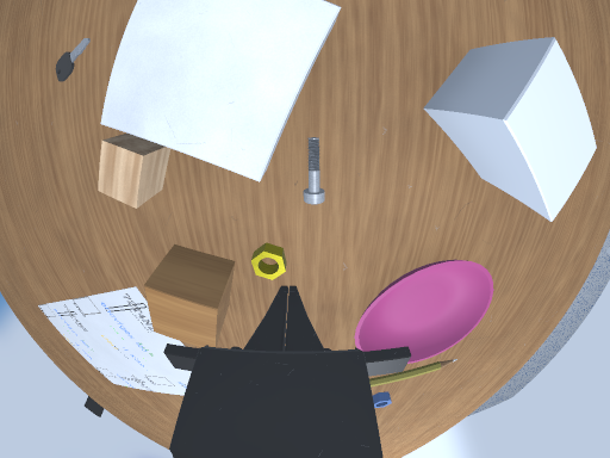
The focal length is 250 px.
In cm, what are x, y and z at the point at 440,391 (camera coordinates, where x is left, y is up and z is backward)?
(-21.2, -25.5, -28.4)

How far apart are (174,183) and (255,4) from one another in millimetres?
106

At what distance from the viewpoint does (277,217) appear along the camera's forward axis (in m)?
0.143

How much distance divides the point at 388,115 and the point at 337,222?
68 millimetres

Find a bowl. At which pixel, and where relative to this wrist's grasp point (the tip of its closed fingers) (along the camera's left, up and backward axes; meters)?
(427, 309), offset (-0.110, -0.032, -0.037)

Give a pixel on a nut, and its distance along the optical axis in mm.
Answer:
[266, 267], 155 mm

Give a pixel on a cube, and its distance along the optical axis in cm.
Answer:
(190, 296), 11.9 cm

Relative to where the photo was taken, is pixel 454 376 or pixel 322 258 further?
pixel 454 376

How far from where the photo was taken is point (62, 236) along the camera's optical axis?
0.149m

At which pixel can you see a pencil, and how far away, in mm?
(409, 373), 227 mm

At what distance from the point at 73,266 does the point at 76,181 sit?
0.333ft

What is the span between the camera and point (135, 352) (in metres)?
0.227

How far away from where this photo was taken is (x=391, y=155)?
125 mm

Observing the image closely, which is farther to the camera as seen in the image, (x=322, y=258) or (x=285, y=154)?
(x=322, y=258)

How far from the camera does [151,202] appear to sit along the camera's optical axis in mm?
137

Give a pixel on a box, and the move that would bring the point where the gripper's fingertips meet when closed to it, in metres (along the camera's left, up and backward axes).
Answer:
(216, 75), offset (0.027, 0.098, 0.057)

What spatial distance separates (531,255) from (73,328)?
22.41 inches

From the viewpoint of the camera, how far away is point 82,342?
0.239m

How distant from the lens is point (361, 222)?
0.474ft

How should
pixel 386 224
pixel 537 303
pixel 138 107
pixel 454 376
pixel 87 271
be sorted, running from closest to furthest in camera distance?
pixel 138 107
pixel 386 224
pixel 87 271
pixel 537 303
pixel 454 376

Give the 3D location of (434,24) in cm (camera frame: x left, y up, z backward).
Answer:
(-7.0, 11.1, -8.7)

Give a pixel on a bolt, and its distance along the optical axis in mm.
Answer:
(313, 190), 126 mm

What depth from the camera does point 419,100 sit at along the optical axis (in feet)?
0.360
